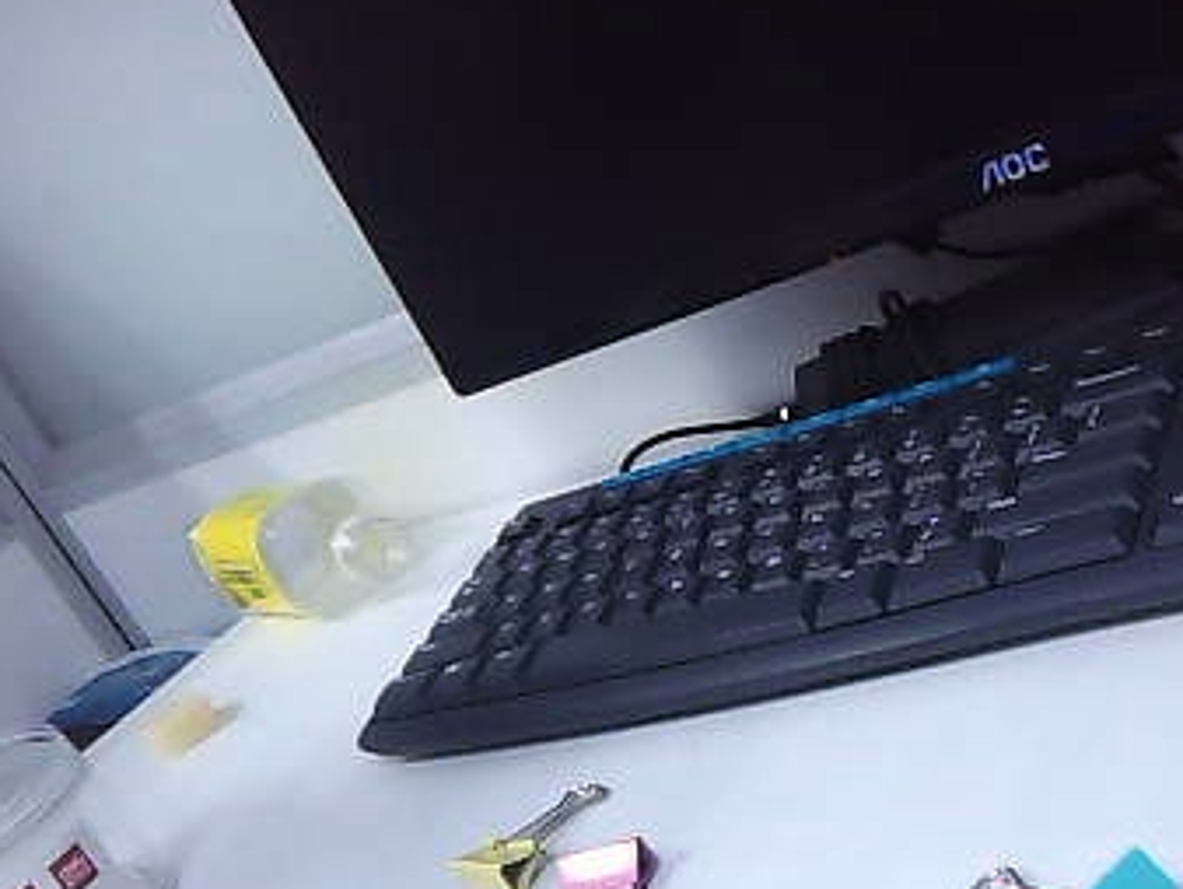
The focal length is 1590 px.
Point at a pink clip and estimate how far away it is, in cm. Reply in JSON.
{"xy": [610, 873], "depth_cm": 40.8}
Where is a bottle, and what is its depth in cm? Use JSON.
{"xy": [281, 547], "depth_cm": 71.2}
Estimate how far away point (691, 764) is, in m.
0.46
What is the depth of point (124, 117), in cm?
74.7
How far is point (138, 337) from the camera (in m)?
0.83
